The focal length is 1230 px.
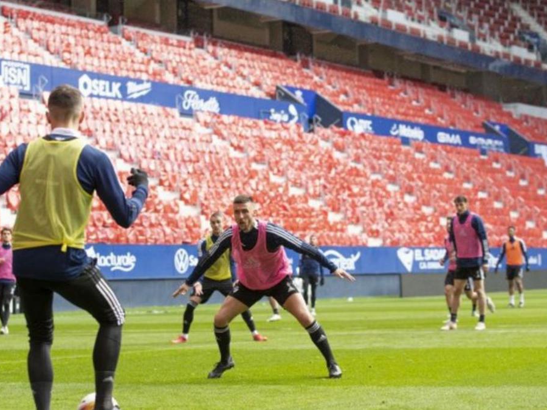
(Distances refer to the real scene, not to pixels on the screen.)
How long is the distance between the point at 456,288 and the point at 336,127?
106ft

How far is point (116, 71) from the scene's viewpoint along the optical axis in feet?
152

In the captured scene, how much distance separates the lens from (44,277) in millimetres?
8406

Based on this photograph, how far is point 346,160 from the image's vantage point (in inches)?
2091

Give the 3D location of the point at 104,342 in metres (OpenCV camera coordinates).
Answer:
(-1.18, 0.96, 8.61)

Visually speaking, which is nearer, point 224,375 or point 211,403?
point 211,403

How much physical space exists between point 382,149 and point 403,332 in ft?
116

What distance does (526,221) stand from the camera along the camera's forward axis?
6061cm

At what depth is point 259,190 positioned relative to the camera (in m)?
45.7

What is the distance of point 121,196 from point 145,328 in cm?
1703

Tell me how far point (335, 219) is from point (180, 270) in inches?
436

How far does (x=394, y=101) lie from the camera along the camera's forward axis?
211 feet

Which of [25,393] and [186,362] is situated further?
[186,362]

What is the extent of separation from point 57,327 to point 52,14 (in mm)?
24697

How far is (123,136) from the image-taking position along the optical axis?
42.2 m

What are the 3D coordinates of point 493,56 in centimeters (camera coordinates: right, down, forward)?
(1298, -874, 7290)

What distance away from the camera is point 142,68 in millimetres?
47957

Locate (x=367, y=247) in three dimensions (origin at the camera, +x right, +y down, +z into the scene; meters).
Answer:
(3.55, 1.61, 46.66)

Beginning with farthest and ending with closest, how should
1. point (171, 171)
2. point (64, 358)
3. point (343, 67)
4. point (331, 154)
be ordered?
1. point (343, 67)
2. point (331, 154)
3. point (171, 171)
4. point (64, 358)

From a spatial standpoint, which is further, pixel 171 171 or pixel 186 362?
pixel 171 171

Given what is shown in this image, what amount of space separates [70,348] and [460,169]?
43.8 m

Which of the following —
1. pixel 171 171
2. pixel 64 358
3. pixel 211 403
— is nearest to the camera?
pixel 211 403

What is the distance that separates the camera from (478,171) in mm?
62233
